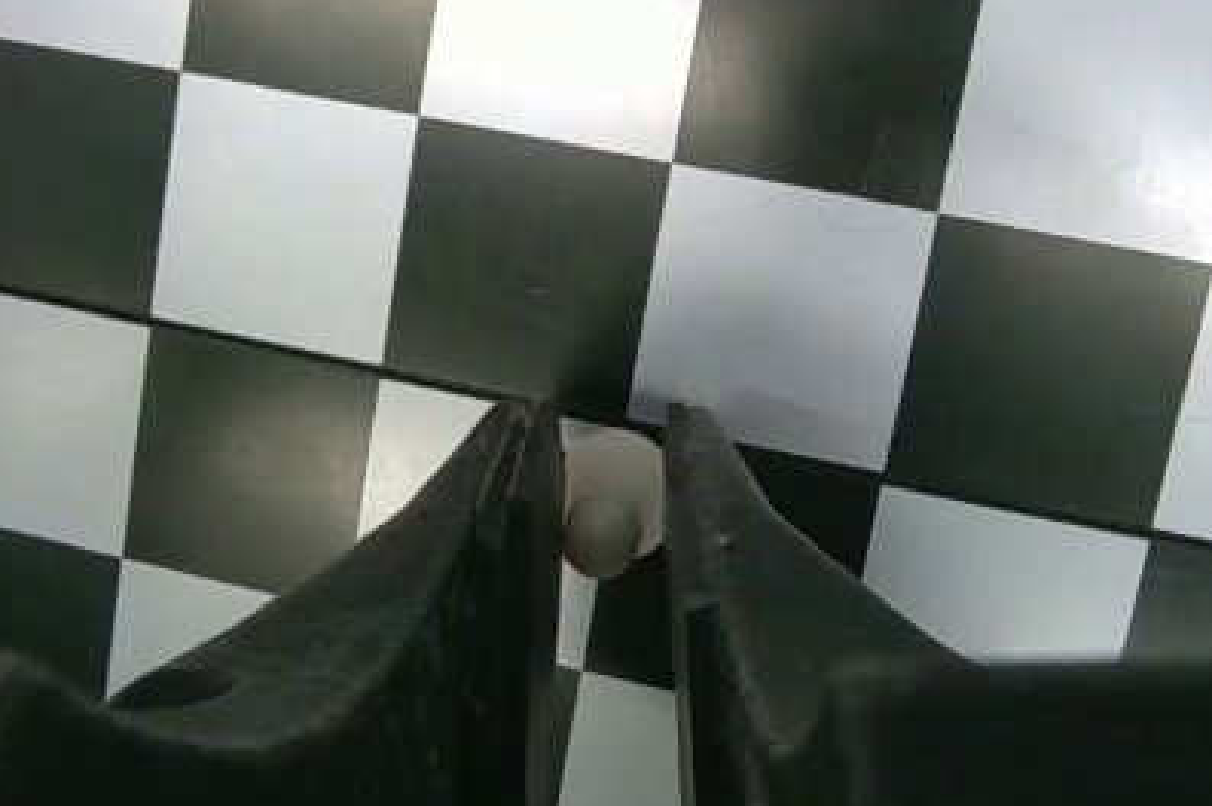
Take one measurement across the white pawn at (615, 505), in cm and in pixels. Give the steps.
Physical size ≈ 1.7 cm
Edge pixels: (615, 432), (615, 575)
Apparent size = 575 - 432 = 143 px
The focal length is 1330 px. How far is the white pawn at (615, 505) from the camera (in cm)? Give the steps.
Depth = focal length * physical size / apparent size = 1330 * 1.7 / 143 = 15.8 cm
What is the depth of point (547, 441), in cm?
13.5
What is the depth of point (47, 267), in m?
0.172
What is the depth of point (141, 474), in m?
0.174
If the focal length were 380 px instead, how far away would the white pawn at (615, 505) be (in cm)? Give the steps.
Depth = focal length * physical size / apparent size = 380 * 1.7 / 143 = 4.5 cm
